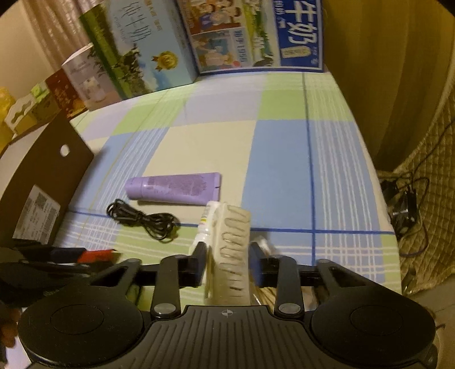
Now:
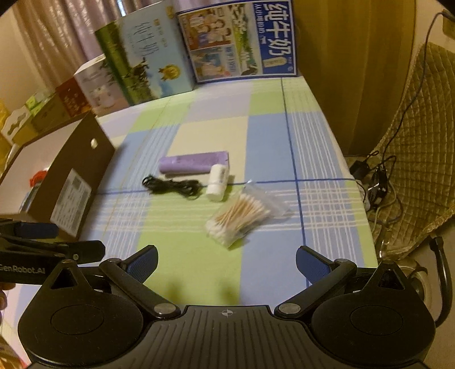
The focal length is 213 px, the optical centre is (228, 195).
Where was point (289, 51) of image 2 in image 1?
[313, 39]
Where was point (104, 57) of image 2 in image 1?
[91, 45]
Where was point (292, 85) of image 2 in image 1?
[317, 83]
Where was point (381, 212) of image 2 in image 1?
[404, 242]
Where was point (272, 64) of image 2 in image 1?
[293, 54]
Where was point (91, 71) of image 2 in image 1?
[79, 61]
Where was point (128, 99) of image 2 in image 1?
[120, 92]
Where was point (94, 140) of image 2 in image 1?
[65, 146]
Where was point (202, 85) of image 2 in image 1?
[204, 76]
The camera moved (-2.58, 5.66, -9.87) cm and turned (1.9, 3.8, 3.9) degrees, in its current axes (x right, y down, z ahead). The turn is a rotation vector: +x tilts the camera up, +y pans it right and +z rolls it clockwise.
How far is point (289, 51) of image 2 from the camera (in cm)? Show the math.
Match in image 1: (313, 39)
Lens distortion: too large to triangulate
Depth ~ 42.3 cm
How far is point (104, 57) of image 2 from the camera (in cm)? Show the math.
Match in image 1: (91, 45)
Lens distortion: too large to triangulate
Depth ~ 41.3 cm
